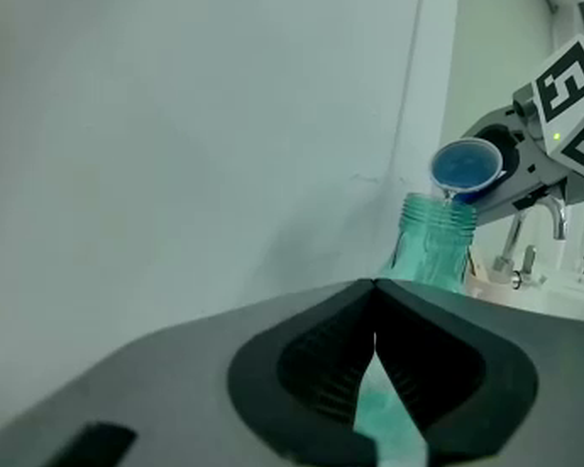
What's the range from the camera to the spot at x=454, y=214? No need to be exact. 16 centimeters.
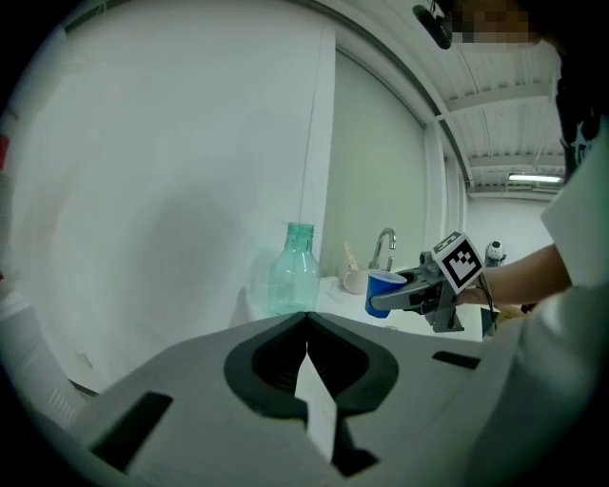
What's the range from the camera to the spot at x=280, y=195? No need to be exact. 43 centimeters.
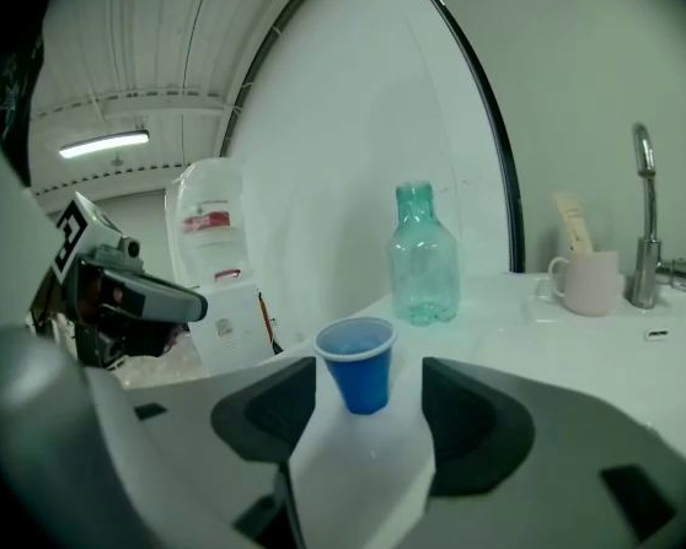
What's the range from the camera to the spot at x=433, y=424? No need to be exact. 7 centimeters.
